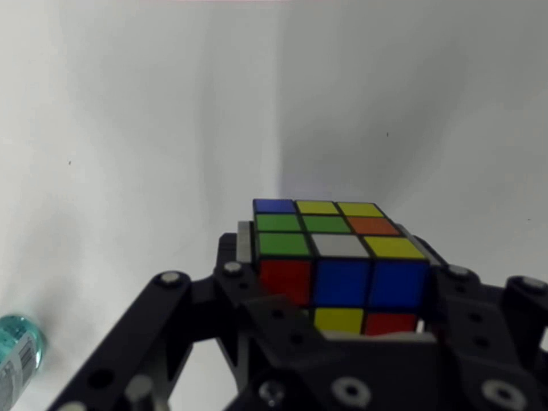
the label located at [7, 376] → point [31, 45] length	16.7 centimeters
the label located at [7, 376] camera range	19.0 centimeters
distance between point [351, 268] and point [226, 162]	9.6 centimeters
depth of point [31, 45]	17.3 centimeters
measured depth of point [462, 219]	22.2 centimeters
